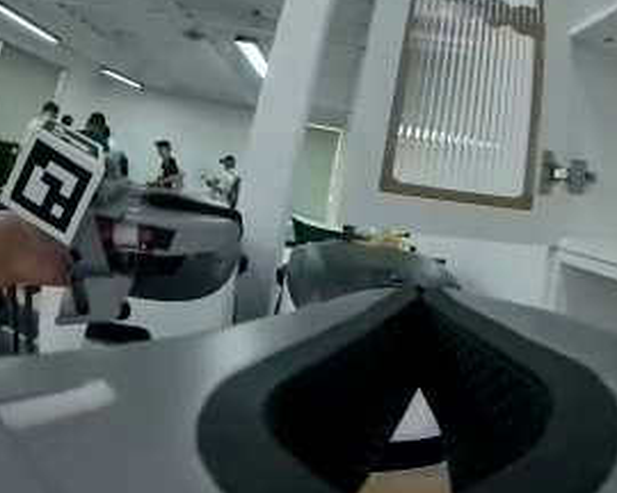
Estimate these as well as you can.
Of the spot at pixel [270, 1] and the door @ [467, 37], nearest the camera position is the door @ [467, 37].
Measured point to point, the door @ [467, 37] and the small knob @ [558, 170] are 223 millimeters apart.
The depth at the spot at pixel [305, 37] is 1346 millimeters.
The actual distance between the spot at pixel [606, 133] and the spot at pixel [270, 1] is close to 2528 millimeters.
From the lens, the small knob @ [558, 170] is about 371 millimeters away.
Seen from the camera, the spot at pixel [449, 140] lies at a depth of 385 millimeters.
